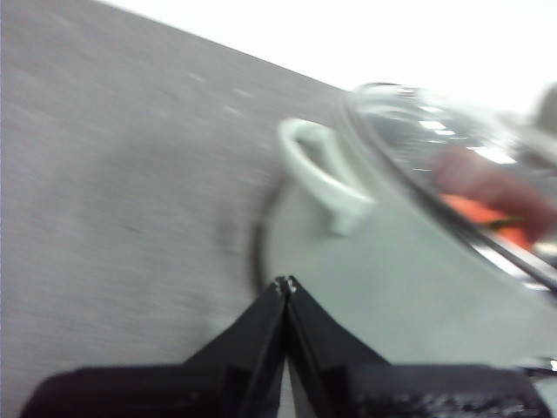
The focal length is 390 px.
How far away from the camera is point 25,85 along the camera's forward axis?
0.372 m

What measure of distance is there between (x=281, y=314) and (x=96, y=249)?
0.194 m

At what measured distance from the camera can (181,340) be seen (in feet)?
0.769

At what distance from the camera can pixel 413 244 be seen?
0.178m

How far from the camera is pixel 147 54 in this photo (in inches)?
21.54

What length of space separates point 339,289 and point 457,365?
15.1cm

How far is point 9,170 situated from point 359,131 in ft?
0.810

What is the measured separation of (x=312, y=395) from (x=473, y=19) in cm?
88.3

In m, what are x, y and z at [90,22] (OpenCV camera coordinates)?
(-0.274, -0.263, 0.557)

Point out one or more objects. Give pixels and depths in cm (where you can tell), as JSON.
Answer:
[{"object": "steamer", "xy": [418, 288], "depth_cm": 18.0}, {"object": "pumpkin", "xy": [487, 219]}, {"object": "lid", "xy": [435, 140], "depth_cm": 34.7}, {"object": "side handle", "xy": [318, 170], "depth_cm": 18.8}]

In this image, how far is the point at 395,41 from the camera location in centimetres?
78.0

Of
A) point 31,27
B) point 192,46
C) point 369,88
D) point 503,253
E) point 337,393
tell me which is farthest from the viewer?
point 192,46

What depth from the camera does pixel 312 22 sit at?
2.400 feet

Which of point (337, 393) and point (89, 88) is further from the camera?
point (89, 88)

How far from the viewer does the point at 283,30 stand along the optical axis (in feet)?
2.407

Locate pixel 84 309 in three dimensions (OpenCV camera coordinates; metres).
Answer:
(-0.113, 0.056, 0.225)

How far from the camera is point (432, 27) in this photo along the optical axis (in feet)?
2.533

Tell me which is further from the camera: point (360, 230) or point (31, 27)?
point (31, 27)
